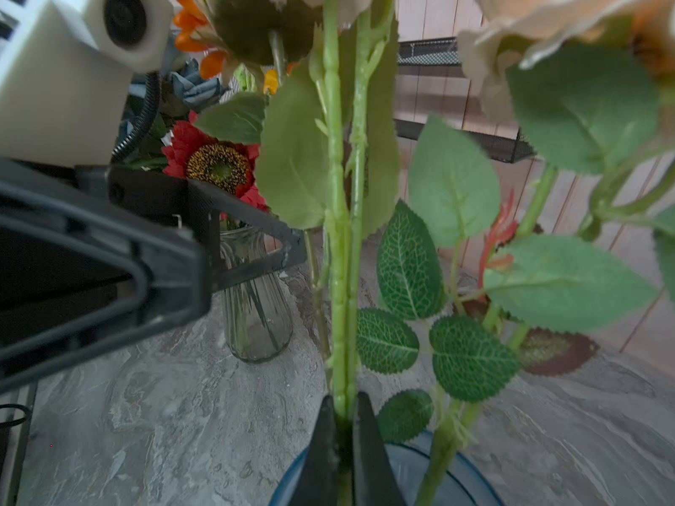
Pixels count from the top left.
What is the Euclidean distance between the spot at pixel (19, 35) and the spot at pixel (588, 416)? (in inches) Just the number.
21.9
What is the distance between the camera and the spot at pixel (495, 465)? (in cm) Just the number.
31.3
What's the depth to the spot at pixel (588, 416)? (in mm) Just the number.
351
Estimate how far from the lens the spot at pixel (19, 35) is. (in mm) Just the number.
95
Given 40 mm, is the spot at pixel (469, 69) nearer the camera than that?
no
